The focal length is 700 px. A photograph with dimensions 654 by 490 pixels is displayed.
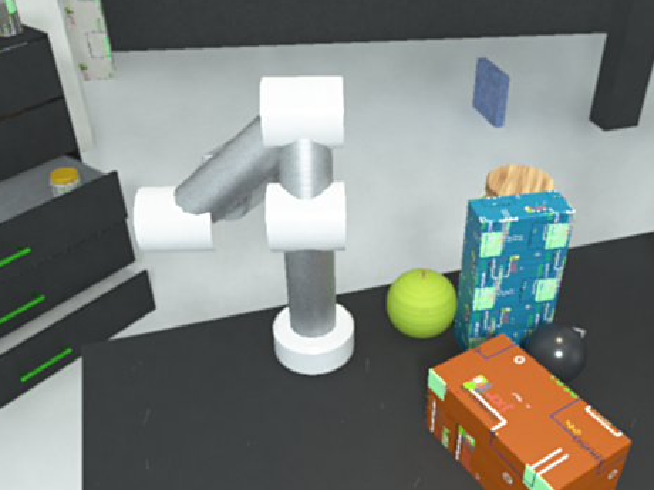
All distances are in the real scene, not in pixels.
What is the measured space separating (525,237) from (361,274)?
5.535 ft

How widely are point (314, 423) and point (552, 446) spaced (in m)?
0.211

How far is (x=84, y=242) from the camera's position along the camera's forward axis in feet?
6.343

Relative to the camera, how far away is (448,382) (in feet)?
1.834

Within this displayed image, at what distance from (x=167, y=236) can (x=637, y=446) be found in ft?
1.458

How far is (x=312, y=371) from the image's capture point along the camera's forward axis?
2.168 feet

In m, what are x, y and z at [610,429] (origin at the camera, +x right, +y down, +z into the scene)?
(0.214, 0.139, 0.514)

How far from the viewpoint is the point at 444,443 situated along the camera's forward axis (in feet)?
1.942

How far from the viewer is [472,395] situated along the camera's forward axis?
0.547 meters

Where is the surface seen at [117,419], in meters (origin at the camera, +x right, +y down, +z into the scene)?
(-0.185, 0.155, 0.632)

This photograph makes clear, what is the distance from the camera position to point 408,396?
640mm

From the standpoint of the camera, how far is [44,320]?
2.136 metres

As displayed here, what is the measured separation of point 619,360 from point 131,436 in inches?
18.12

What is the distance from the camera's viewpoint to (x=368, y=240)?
2439 mm

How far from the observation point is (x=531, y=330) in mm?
668

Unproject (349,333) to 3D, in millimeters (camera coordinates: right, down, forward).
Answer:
(21, 84, 665)
